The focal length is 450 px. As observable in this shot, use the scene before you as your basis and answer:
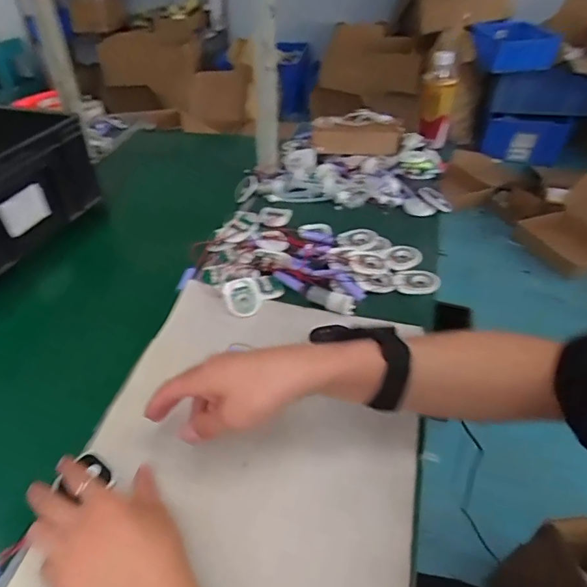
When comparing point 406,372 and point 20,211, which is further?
point 20,211

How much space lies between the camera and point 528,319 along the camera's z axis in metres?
2.054

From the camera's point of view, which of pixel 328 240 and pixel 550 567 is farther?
pixel 550 567

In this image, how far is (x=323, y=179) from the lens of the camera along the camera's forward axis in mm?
866

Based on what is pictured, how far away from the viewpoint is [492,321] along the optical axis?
202.6cm

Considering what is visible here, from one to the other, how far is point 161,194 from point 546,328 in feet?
5.524

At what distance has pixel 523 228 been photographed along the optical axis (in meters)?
2.131

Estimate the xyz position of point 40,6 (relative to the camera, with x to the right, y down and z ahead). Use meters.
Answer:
(-0.509, -0.577, 0.849)

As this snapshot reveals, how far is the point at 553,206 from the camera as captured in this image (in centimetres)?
238.4

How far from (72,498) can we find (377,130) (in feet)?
2.581

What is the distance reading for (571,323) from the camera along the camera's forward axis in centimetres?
201.2

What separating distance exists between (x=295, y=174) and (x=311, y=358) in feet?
1.900

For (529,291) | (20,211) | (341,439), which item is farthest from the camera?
(529,291)

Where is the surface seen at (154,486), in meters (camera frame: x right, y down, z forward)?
(-0.130, 0.178, 0.401)

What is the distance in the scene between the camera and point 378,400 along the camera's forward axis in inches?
16.12

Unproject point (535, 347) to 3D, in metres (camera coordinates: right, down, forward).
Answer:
(0.210, 0.048, 0.422)

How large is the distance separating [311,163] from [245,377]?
625 millimetres

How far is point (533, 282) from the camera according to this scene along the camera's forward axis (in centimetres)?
206.9

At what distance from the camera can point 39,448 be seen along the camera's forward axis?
2.914 ft

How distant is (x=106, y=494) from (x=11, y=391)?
677 millimetres

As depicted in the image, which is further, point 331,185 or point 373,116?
point 373,116

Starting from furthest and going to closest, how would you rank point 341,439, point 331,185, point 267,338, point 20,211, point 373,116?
point 373,116, point 331,185, point 20,211, point 267,338, point 341,439

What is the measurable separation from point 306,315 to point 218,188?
0.840m
